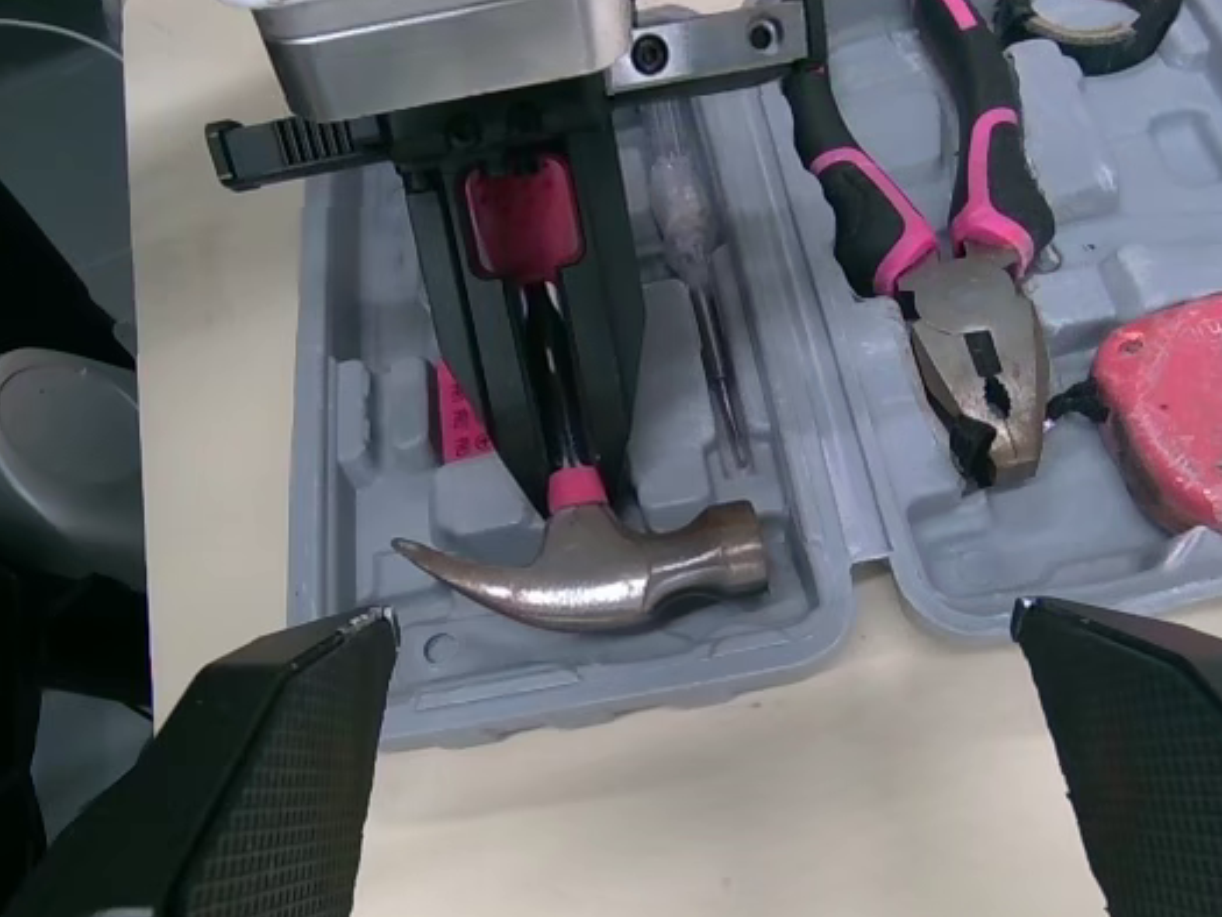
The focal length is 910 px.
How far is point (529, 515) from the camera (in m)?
0.214
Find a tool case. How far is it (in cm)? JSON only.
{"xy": [1197, 168], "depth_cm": 22.7}
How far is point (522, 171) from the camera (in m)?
0.169
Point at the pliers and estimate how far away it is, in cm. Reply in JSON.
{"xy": [974, 327], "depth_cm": 20.1}
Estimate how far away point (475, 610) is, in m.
0.212
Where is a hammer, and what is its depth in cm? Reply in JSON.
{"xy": [601, 576], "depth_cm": 19.4}
